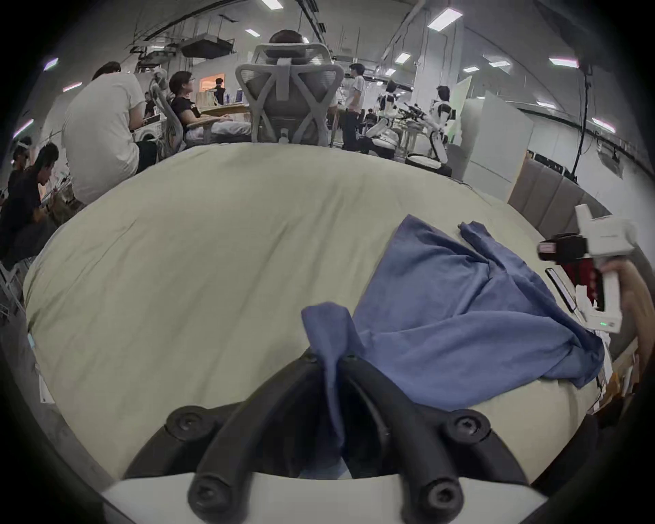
### is the spot at 373,213 closer than 0.2 m to the camera
No

### The spot at 286,358 nearer to the lens than the spot at 248,213?
Yes

### Estimate the distance between the camera and the spot at 396,117.
2.611 m

### Camera-to-spot at 264,111 range?
0.791 m

